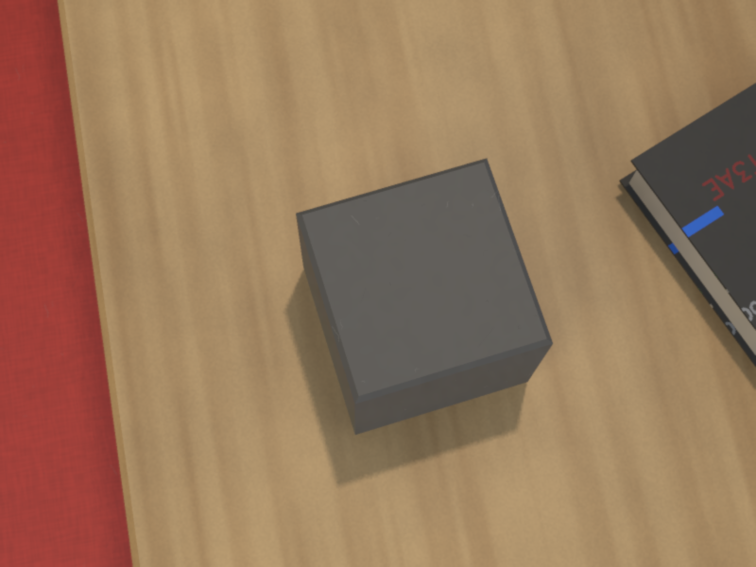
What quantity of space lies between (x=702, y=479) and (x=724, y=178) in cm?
7.5

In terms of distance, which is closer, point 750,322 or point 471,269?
point 471,269

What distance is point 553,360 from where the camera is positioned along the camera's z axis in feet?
1.054

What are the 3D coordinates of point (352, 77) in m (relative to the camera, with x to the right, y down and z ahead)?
(-0.007, -0.055, 0.341)

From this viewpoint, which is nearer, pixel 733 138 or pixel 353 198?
pixel 353 198

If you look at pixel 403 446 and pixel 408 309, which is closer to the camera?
pixel 408 309

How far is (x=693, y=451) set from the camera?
1.036ft

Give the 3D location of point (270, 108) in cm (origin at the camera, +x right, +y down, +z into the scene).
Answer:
(-2.9, -4.7, 33.9)

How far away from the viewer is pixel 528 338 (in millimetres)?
276

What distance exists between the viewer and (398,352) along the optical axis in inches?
10.83

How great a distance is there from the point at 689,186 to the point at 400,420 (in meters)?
0.092

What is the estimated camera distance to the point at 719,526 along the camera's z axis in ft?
1.020

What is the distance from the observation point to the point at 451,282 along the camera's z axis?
27.9 cm

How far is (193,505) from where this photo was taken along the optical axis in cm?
31.0

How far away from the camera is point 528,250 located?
32.9 cm

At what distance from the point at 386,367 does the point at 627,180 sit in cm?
9.6

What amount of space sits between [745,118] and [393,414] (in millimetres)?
117

